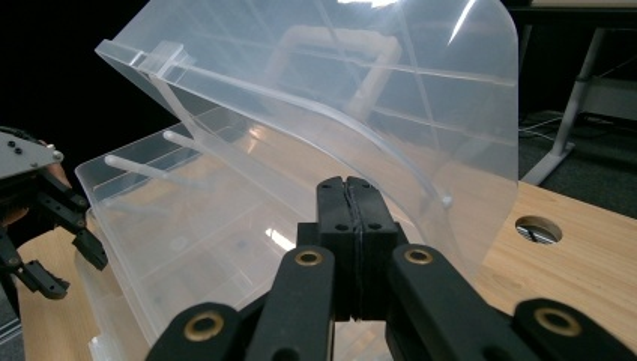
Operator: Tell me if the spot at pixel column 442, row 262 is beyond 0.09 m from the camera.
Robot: No.
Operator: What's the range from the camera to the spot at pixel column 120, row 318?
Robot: 0.28 m from the camera.
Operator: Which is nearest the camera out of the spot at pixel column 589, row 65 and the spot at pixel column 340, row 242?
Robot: The spot at pixel column 340, row 242 is closest.
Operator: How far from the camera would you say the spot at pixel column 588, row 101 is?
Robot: Looks like 1.36 m.
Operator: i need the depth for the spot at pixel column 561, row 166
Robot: Depth: 1.49 m.
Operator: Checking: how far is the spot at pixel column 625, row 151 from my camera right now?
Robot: That's 1.51 m.
